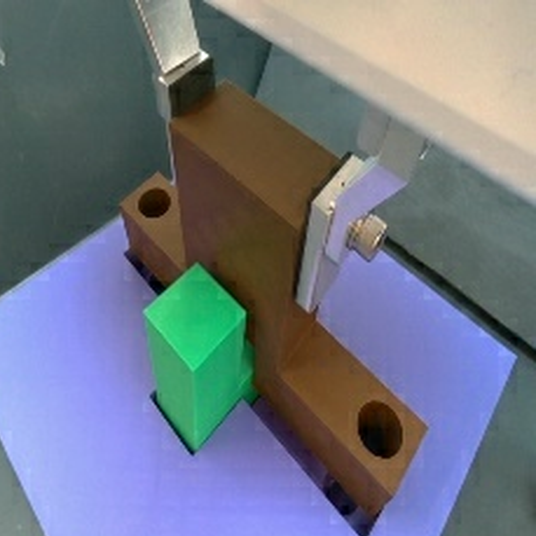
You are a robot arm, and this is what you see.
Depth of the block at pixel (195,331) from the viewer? 14.3cm
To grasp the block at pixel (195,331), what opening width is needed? 3.9cm
